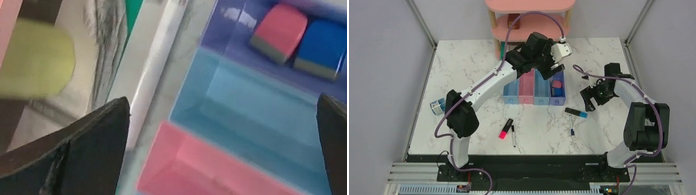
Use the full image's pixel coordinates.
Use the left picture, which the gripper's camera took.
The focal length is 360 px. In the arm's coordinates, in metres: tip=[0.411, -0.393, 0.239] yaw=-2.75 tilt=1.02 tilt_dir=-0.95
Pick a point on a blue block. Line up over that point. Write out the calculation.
Blue block: at (322, 48)
Where the gripper would land: (301, 98)
Error right in the picture ≈ 0.023 m
Error up in the picture ≈ 0.046 m
Picture right, in the arm's axes = (cos(yaw), sin(yaw)) = (cos(-2.75), sin(-2.75)) = (-0.924, -0.382)
Picture up, in the arm's axes = (-sin(yaw), cos(yaw)) = (0.382, -0.924)
Move = error right × picture right + error up × picture up = 0.023 × (-0.924, -0.382) + 0.046 × (0.382, -0.924) = (-0.004, -0.051) m
New position = tip + move = (0.411, -0.393) + (-0.004, -0.051) = (0.407, -0.444) m
Distance to move = √((-0.004)² + (-0.051)²) = 0.051 m
Lined up before the move (within 0.02 m)? 0.051 ≥ 0.02, so no
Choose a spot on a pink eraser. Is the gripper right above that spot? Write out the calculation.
Pink eraser: at (279, 32)
Where the gripper would land: (301, 98)
Error right in the picture ≈ -0.015 m
Error up in the picture ≈ 0.063 m
Picture right, in the arm's axes = (cos(yaw), sin(yaw)) = (cos(-2.75), sin(-2.75)) = (-0.924, -0.382)
Picture up, in the arm's axes = (-sin(yaw), cos(yaw)) = (0.382, -0.924)
Move = error right × picture right + error up × picture up = -0.015 × (-0.924, -0.382) + 0.063 × (0.382, -0.924) = (0.038, -0.052) m
New position = tip + move = (0.411, -0.393) + (0.038, -0.052) = (0.449, -0.445) m
Distance to move = √(0.038² + (-0.052)²) = 0.064 m
Lined up (within 0.02 m)? 0.064 ≥ 0.02, so no
